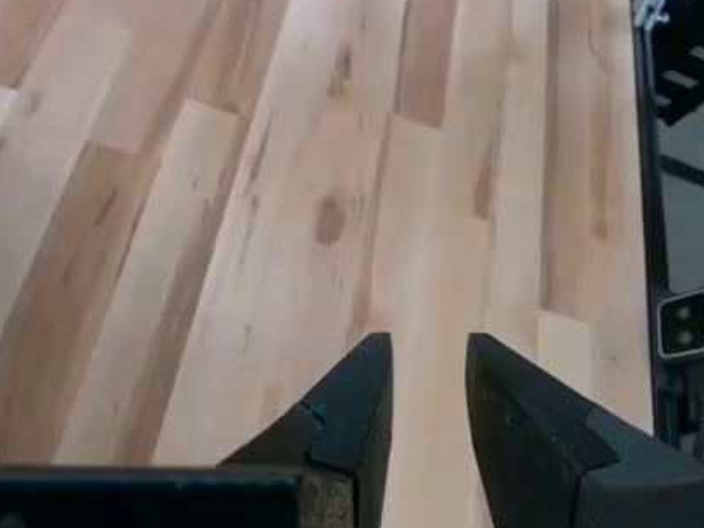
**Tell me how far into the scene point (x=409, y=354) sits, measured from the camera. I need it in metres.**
Roughly 0.347 m.

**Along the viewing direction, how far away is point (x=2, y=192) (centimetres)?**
Roughly 31.4 cm.

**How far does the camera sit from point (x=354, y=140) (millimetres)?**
Roughly 390 mm.

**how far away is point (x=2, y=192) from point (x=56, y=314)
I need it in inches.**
Roughly 3.0 in.

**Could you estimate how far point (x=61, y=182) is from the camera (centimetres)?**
Roughly 32.5 cm.

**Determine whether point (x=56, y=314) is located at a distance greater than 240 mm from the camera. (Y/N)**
Y.

